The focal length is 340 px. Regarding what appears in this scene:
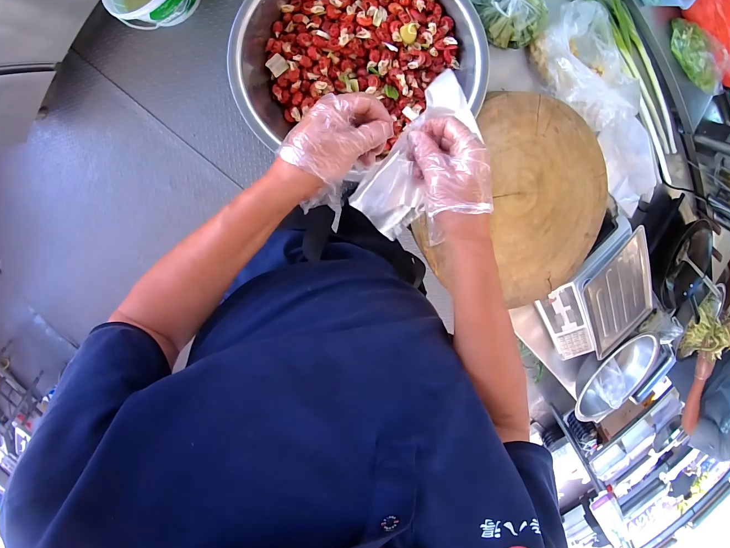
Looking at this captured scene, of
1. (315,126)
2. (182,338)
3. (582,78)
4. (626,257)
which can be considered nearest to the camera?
(315,126)

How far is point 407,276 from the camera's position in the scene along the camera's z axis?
18.78 inches

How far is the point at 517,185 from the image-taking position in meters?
0.531

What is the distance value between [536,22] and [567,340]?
2.495 ft

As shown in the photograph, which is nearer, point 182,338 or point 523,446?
point 523,446

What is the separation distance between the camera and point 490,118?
0.469 m

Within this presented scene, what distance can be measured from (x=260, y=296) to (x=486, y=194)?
0.804 ft

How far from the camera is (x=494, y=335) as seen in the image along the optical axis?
336 millimetres

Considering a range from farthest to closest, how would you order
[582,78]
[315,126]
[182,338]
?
[582,78], [182,338], [315,126]

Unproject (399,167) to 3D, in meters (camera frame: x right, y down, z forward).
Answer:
(0.035, -0.105, 0.323)

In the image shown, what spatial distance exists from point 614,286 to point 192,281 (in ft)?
2.793

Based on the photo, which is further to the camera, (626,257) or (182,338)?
(626,257)

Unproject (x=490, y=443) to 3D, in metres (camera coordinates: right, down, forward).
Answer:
(0.108, 0.144, 0.250)

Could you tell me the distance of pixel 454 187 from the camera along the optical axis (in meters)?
0.296

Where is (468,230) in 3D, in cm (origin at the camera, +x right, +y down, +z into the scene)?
(9.8, -4.0, 31.0)

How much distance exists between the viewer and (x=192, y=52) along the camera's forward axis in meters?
1.006

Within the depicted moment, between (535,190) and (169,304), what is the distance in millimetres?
581

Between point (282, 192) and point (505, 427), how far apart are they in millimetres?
342

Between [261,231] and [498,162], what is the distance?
395mm

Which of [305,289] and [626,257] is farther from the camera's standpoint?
[626,257]

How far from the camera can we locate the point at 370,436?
0.698 feet

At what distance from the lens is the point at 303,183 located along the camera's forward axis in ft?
1.007

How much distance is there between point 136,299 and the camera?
28.9 centimetres
